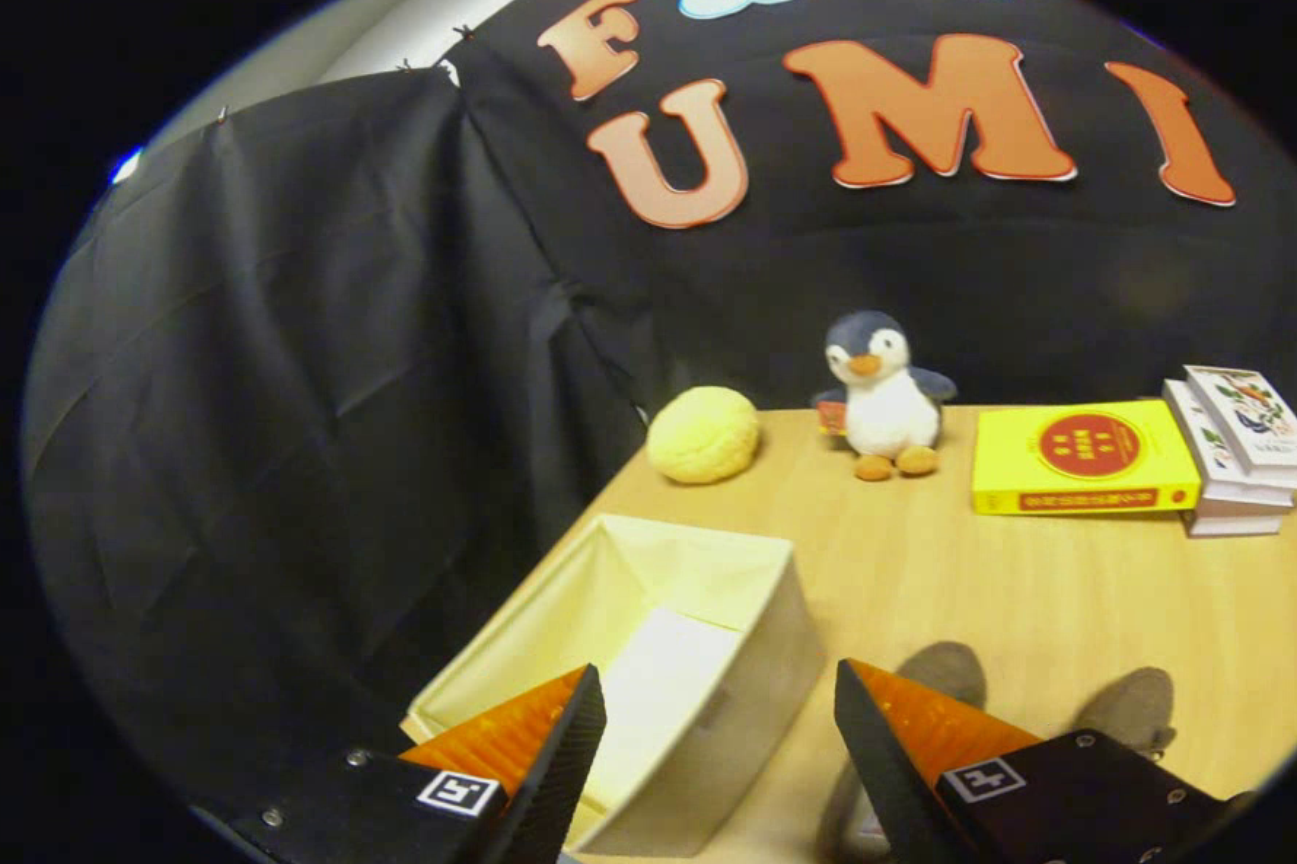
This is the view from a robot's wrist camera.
Which way should I slide the picture under the crop box to centre the yellow book at x=1079, y=459, right or left? Answer in JSON. Answer: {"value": "left"}
Measuring horizontal pixel position from the image's left edge, is the yellow round plush at x=703, y=433 farther from that edge than the yellow book at x=1079, y=459? Answer in JSON. Answer: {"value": "no"}
